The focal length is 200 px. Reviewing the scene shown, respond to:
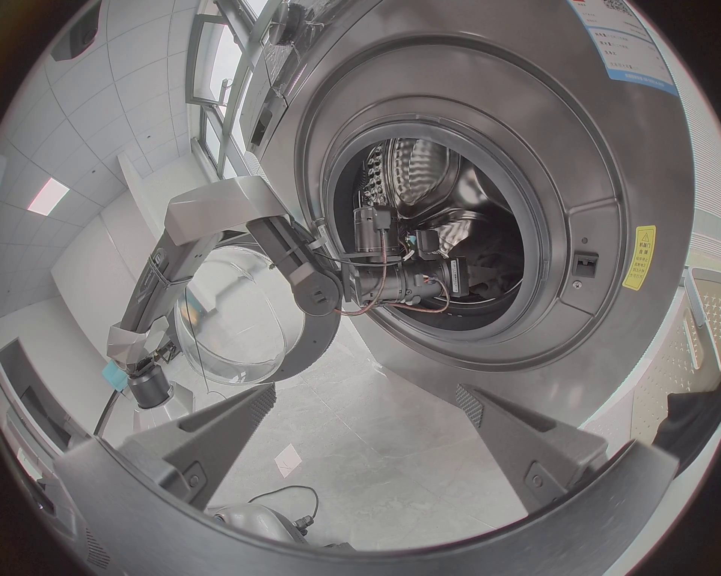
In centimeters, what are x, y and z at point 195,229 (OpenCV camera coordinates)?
(-18.2, -6.3, 16.8)

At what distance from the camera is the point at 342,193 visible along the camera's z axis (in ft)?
0.932

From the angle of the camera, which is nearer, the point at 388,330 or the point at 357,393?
the point at 388,330

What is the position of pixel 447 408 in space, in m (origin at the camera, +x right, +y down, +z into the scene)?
(0.236, 0.335, 0.456)

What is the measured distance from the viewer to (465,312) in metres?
0.309

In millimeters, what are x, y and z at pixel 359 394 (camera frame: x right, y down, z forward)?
(-8, 368, 615)

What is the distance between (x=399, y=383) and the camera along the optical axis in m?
0.591

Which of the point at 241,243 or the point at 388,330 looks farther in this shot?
the point at 388,330

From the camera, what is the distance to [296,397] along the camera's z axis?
707mm

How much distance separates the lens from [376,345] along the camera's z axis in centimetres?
55.9

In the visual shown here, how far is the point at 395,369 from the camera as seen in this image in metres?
0.589

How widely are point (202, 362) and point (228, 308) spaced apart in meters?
0.153

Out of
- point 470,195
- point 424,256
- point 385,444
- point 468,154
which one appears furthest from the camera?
point 385,444

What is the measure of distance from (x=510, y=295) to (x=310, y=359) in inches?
17.49

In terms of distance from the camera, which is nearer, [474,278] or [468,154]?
[468,154]

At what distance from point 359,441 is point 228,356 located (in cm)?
43.1

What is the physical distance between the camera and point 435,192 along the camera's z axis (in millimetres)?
446

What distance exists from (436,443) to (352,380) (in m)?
0.369

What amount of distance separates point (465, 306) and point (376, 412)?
0.437 metres

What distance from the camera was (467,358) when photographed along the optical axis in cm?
29.9

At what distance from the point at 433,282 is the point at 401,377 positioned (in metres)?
0.470

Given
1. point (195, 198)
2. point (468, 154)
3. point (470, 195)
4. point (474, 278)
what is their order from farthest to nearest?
point (470, 195)
point (474, 278)
point (195, 198)
point (468, 154)

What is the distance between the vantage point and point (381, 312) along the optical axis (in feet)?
1.386
